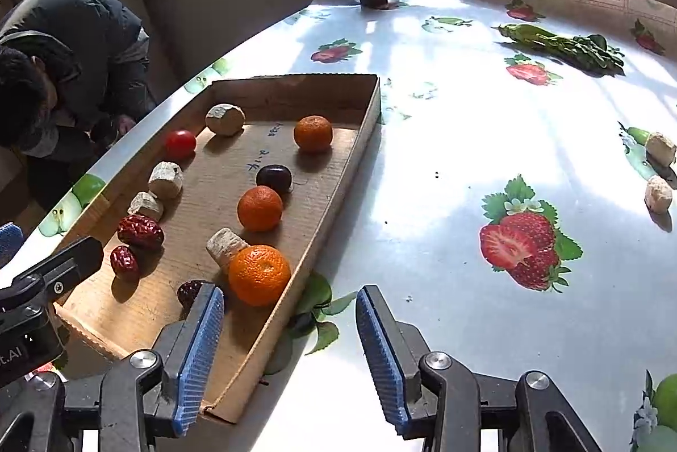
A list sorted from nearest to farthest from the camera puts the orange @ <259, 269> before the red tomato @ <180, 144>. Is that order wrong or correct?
correct
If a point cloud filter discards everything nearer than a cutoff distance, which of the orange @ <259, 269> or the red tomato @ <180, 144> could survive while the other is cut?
the red tomato
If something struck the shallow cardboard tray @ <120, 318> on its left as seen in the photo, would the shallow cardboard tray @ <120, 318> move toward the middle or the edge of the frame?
the middle
